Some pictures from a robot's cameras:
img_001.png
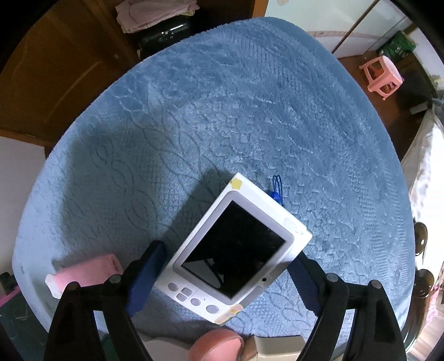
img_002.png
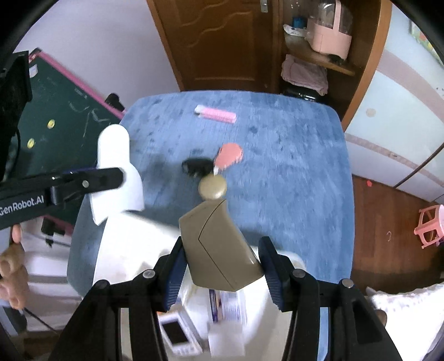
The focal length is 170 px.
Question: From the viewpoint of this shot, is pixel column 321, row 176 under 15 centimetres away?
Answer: No

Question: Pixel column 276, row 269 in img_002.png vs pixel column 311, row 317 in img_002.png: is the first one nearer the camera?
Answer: No

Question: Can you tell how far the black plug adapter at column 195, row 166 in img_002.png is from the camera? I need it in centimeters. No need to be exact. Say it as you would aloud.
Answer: Thirty-one centimetres

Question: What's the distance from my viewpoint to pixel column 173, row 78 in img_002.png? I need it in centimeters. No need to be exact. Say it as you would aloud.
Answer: One hundred nineteen centimetres

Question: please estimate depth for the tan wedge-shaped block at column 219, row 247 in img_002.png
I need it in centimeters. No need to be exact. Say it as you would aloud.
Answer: Ten centimetres

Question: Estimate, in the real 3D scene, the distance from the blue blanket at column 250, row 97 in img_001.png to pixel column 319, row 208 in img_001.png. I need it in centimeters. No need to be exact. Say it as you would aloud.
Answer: Nine centimetres

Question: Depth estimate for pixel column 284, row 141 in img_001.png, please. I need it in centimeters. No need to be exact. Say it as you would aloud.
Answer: Ten centimetres

